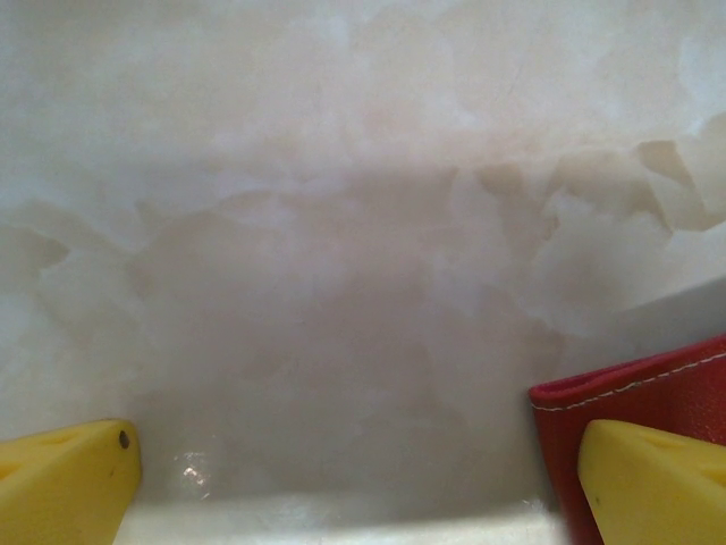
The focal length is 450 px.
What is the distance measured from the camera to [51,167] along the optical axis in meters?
0.087

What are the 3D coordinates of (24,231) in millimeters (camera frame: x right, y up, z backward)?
(-66, 9, -88)

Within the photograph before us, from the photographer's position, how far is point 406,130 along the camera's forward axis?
3.63 inches

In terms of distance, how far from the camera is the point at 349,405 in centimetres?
9.7

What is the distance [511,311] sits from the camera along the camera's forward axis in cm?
9.8

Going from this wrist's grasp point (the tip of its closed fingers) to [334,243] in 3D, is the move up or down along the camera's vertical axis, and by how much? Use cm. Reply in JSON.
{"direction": "up", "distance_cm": 4.1}

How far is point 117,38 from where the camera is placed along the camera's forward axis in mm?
86

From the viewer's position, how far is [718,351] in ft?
0.301

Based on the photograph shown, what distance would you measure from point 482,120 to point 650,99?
38mm

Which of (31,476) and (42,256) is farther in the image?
(42,256)

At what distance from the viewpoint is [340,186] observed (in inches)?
3.63

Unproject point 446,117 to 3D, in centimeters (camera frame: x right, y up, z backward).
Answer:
(1.9, 3.3, -9.3)

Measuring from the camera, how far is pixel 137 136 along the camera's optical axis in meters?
0.088

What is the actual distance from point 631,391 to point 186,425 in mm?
94

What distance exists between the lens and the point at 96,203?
0.089 meters

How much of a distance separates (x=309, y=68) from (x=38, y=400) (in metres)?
0.088

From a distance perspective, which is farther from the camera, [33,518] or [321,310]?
[321,310]

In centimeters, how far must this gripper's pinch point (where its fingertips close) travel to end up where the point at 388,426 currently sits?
0.8

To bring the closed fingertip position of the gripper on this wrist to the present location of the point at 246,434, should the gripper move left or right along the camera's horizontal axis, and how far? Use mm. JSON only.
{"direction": "left", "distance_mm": 24}

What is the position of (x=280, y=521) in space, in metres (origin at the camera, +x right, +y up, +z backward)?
(-0.016, -0.054, -0.098)

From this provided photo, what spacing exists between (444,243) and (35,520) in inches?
3.32

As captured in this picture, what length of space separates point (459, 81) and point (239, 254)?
0.058m

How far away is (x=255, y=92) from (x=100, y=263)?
47 millimetres

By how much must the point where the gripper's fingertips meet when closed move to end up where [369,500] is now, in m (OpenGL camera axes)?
(0.002, -0.016, -0.005)

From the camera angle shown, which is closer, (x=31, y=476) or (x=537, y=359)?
(x=31, y=476)
